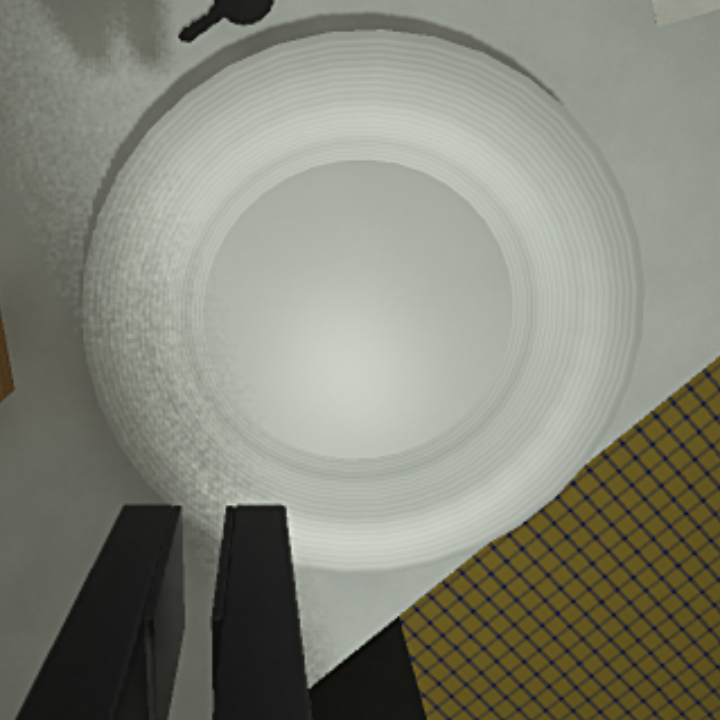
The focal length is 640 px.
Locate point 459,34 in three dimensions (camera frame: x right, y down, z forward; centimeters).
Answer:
(4.3, -14.3, 27.1)

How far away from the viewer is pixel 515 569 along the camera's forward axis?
1333 millimetres

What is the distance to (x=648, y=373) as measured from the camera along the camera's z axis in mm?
336

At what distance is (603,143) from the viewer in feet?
0.972

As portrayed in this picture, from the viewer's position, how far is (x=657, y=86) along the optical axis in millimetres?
291

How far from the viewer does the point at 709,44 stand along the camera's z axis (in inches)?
11.35

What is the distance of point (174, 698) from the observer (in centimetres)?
36.2

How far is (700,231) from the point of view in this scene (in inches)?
12.45

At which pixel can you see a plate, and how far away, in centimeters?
(364, 299), 30.0 centimeters

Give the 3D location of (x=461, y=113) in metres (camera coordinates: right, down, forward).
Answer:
(0.042, -0.107, 0.271)

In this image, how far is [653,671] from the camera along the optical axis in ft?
4.741
